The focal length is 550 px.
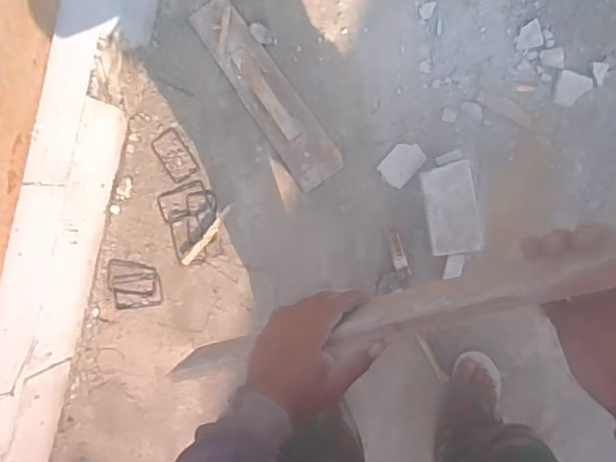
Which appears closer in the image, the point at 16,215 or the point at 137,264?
the point at 16,215

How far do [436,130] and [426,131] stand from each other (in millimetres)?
21

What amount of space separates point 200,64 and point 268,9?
203 mm

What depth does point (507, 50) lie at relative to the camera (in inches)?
48.12

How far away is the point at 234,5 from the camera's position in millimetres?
1291

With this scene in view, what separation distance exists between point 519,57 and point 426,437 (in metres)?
0.896

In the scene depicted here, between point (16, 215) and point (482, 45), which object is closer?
point (16, 215)

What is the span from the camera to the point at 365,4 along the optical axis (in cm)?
126.7

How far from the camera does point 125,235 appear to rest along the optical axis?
1.379 metres

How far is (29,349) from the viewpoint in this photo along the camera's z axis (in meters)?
1.180

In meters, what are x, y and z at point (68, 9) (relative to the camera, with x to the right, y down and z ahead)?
(-0.422, -0.394, 1.016)

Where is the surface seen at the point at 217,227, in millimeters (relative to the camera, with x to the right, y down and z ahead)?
(-213, -9, 1339)

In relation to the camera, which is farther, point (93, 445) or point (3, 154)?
point (93, 445)

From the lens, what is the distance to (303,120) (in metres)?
1.292

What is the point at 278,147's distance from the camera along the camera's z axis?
130.8cm

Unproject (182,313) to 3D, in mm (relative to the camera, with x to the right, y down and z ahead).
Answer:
(-304, 202, 1376)

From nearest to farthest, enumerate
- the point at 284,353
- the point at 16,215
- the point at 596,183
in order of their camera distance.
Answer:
the point at 284,353
the point at 16,215
the point at 596,183

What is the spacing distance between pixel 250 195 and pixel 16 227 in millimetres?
493

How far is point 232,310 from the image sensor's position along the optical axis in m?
1.358

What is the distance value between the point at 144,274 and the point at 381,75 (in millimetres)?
737

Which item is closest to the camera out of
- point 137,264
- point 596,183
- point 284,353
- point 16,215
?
point 284,353

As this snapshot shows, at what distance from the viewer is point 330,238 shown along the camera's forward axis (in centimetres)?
127.8

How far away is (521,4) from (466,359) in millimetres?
815
